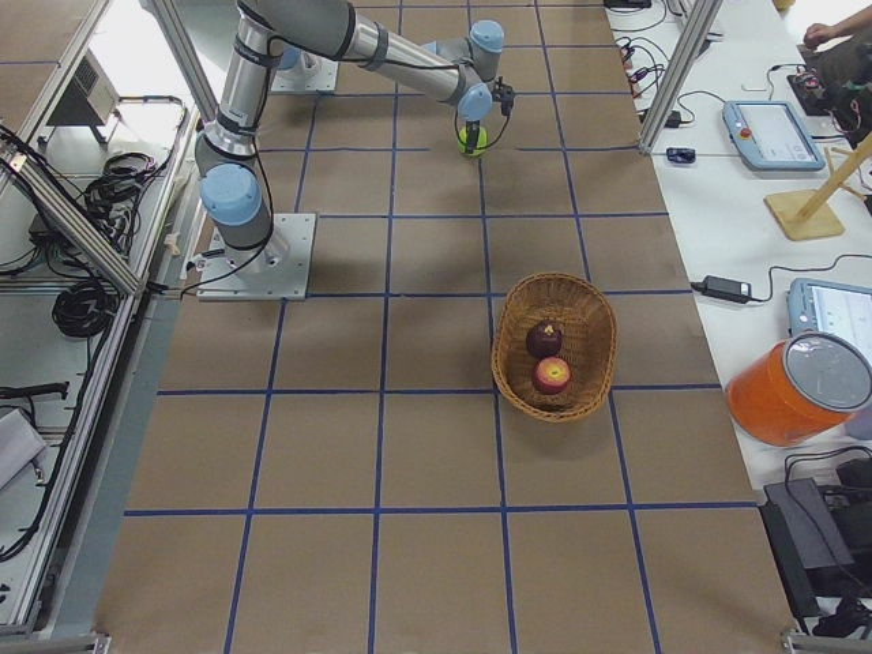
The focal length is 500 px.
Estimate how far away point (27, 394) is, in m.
1.76
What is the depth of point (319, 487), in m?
0.97
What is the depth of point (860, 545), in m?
0.89
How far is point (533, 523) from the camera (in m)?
0.93
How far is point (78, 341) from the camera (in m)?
1.86
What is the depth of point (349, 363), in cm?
109.4
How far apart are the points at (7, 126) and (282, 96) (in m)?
0.77
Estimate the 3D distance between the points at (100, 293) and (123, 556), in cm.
135.8
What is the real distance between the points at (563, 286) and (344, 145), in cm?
75.7
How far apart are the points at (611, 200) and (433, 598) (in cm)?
102.4
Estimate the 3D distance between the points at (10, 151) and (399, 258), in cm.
114.5
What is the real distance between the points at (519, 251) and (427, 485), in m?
0.61
